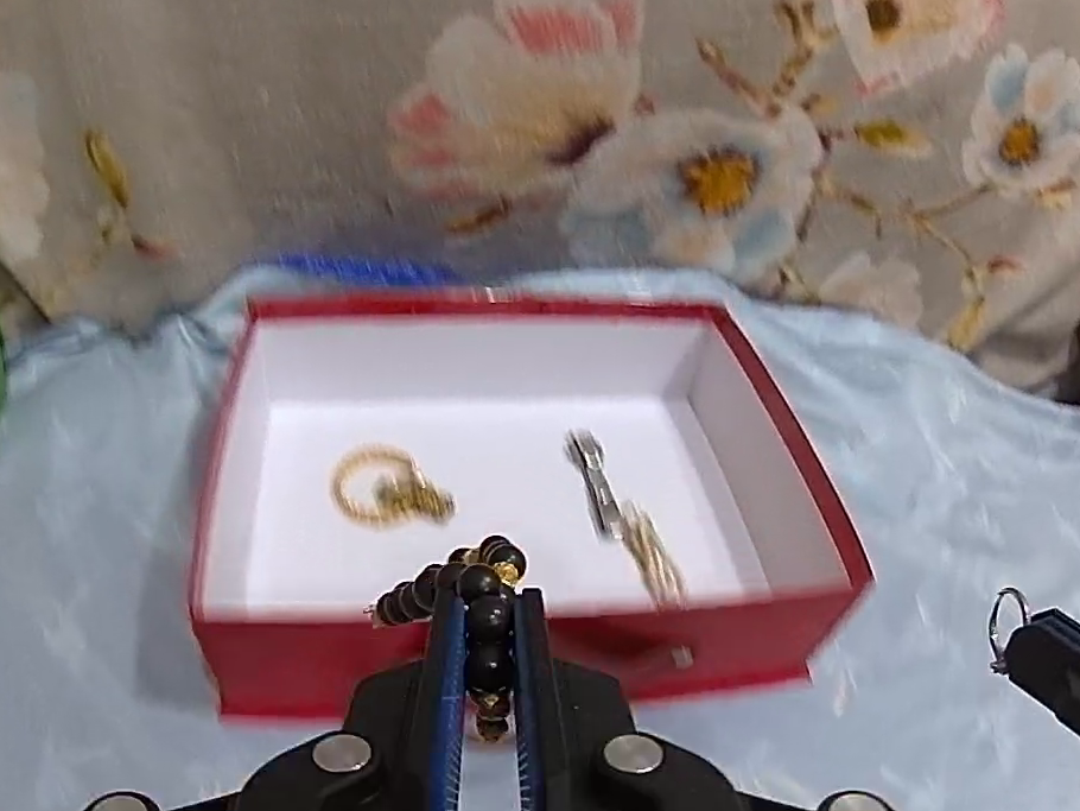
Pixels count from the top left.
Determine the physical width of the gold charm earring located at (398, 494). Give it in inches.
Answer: 2.6 inches.
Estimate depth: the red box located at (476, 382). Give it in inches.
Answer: 20.4 inches.
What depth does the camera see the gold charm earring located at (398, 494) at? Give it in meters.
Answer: 0.457 meters.
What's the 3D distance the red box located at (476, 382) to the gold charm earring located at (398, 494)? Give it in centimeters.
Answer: 10.8 centimeters.
